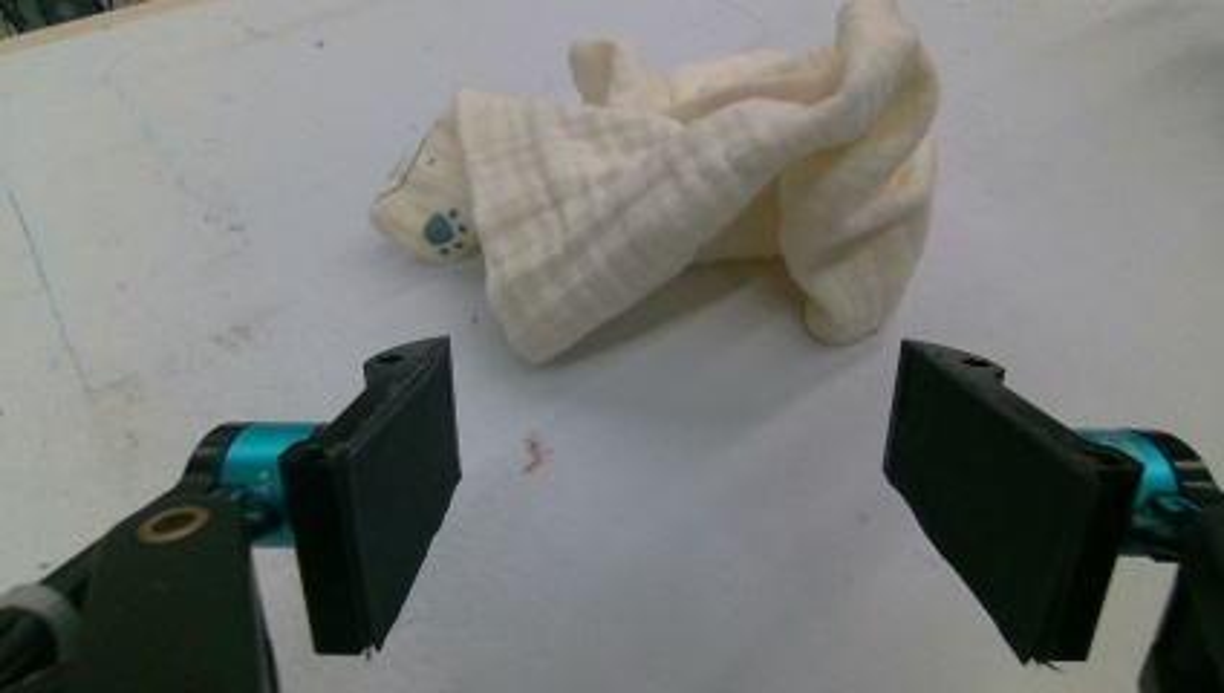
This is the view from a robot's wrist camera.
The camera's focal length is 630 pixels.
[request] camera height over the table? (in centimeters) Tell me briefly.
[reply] It's 15.3 centimetres up.
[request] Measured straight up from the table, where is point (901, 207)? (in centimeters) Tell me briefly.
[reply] Its height is 4.2 centimetres.
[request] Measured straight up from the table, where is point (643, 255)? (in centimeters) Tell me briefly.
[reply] Its height is 4.2 centimetres.
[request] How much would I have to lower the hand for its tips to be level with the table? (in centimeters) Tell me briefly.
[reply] I'd estimate 6.0 centimetres.
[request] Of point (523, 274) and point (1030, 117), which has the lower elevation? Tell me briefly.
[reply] It's point (1030, 117).
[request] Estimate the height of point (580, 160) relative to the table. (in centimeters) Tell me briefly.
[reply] Its height is 4.1 centimetres.
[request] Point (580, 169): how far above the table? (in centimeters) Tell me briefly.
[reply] It's 4.1 centimetres up.
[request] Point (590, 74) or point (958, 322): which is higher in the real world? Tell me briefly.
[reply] It's point (590, 74).
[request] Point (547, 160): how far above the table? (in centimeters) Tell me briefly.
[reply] It's 4.1 centimetres up.
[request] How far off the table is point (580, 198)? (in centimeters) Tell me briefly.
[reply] It's 3.9 centimetres up.
